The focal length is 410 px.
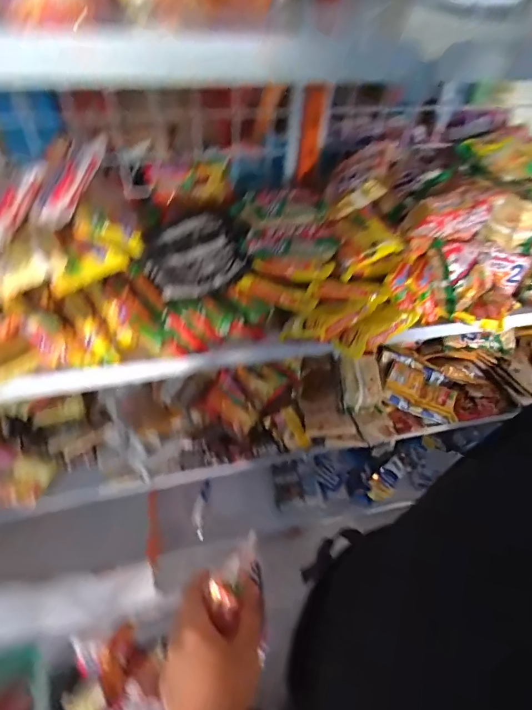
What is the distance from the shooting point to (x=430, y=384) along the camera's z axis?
1.038m

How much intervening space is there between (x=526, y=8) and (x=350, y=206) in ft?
1.344

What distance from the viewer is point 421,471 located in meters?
1.267

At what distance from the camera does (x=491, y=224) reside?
0.713 meters

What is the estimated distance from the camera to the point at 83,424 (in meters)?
0.901

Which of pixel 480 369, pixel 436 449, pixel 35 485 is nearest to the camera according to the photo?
pixel 35 485

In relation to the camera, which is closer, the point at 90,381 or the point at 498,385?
the point at 90,381

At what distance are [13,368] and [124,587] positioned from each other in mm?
740

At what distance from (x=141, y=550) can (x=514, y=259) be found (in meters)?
1.176

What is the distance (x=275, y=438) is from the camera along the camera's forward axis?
94.7cm

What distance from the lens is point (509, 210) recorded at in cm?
68.8

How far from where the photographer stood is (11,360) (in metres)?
0.563

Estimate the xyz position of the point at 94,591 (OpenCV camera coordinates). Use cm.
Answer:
(-44.0, 60.9, 105.4)

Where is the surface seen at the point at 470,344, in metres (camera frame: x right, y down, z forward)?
(0.503, -0.027, 1.009)

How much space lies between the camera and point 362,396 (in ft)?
3.119

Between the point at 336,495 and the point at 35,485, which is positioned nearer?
the point at 35,485

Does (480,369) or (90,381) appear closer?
(90,381)

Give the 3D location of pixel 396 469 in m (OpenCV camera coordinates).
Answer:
(0.424, 0.372, 1.328)

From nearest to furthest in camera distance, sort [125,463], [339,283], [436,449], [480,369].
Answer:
1. [339,283]
2. [125,463]
3. [480,369]
4. [436,449]

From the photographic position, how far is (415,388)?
1011 millimetres

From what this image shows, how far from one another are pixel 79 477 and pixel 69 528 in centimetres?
33.4

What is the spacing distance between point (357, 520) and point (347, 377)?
580 millimetres

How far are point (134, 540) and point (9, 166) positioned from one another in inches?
38.85
